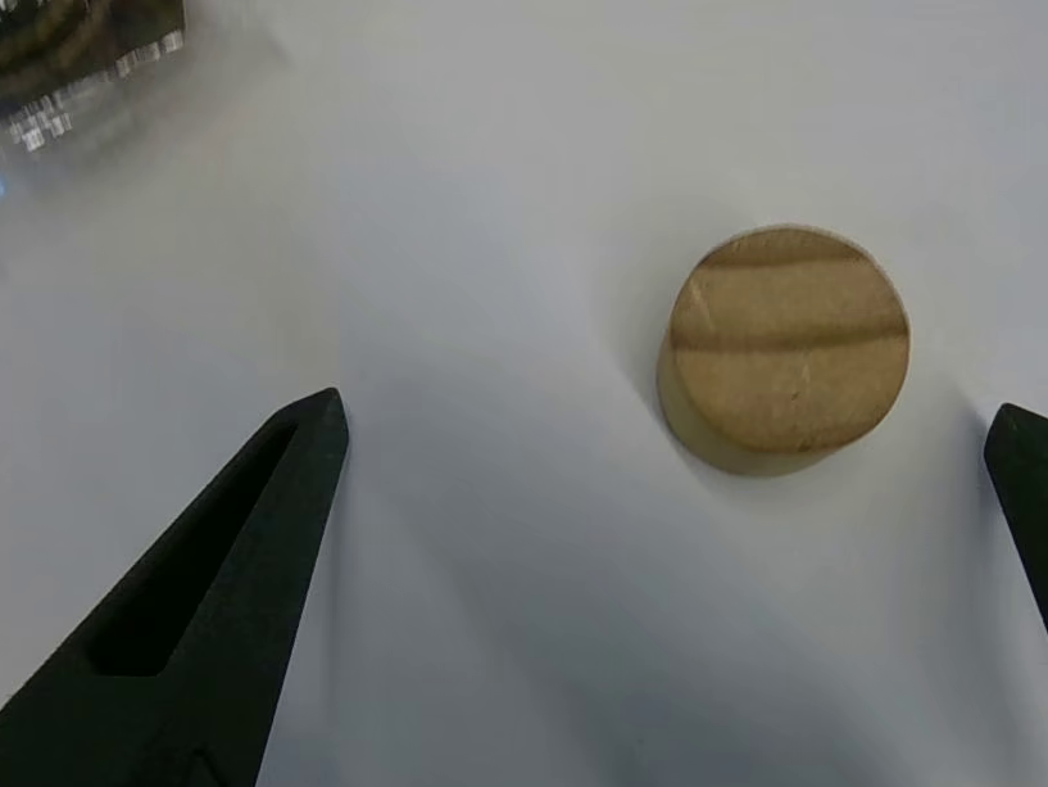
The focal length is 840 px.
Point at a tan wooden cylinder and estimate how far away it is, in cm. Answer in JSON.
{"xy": [786, 340], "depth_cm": 11.3}
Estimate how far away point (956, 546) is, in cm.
14.0
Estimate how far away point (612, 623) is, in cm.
13.5
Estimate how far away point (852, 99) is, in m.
0.15
